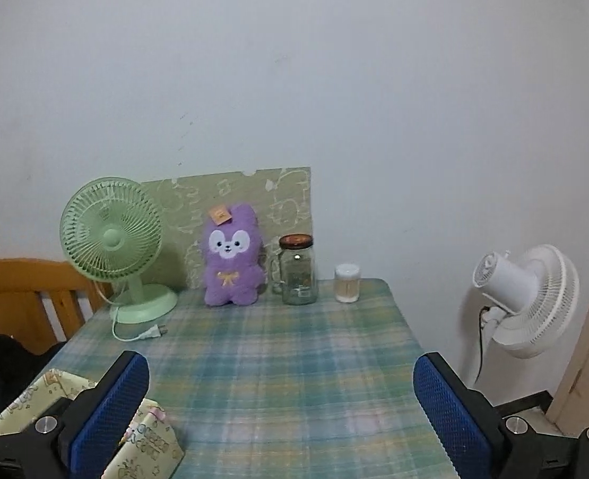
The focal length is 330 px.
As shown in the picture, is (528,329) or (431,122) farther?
(431,122)

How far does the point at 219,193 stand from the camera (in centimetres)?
73.6

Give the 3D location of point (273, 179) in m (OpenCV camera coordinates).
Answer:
(-0.047, -0.136, 0.733)

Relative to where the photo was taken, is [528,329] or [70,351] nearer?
[70,351]

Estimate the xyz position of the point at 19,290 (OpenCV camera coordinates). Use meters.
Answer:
(-0.876, 0.146, 0.761)

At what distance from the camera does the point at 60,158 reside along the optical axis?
0.686m

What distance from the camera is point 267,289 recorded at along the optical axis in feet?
2.512

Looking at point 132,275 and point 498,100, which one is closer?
point 132,275

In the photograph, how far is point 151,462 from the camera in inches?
10.05

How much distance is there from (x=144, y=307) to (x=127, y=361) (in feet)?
2.135

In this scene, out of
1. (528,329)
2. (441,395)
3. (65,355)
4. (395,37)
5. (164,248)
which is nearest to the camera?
(441,395)

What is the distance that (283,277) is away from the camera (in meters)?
0.681

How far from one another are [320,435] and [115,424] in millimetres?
350

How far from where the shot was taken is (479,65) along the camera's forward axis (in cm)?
65.1

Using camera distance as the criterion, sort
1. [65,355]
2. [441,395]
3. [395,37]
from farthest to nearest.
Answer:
[395,37], [65,355], [441,395]

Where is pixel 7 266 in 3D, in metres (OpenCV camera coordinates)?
(-0.907, 0.065, 0.737)

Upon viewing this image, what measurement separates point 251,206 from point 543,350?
765 millimetres

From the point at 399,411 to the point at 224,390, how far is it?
0.256 metres

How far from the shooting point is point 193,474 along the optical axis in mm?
293

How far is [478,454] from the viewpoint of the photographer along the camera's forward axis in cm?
5.9

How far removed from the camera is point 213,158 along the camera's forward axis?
0.713 meters

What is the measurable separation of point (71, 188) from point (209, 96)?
0.434m

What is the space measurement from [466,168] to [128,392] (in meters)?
0.838
